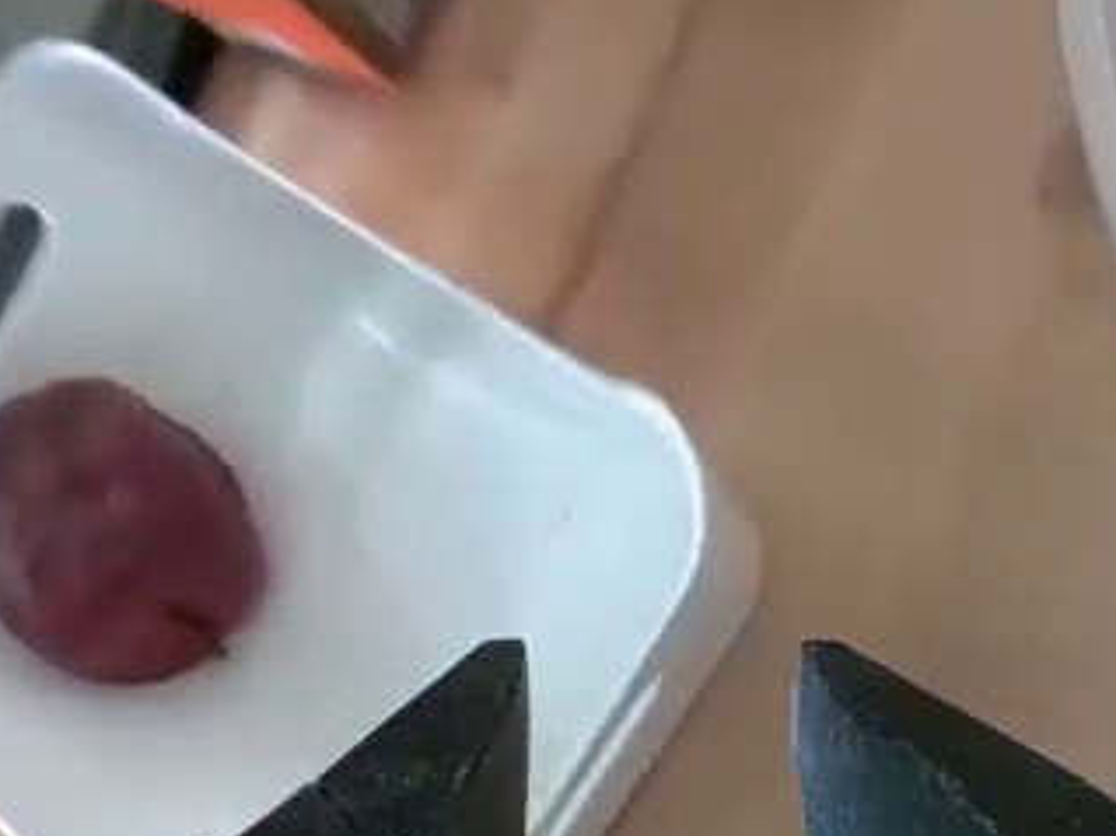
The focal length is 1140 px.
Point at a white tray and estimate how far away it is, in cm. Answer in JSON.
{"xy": [348, 498], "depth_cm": 30.0}
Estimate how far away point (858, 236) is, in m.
0.255
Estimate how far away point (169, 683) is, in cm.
29.5
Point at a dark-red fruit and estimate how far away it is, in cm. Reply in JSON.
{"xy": [113, 526], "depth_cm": 26.1}
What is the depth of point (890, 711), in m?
0.088
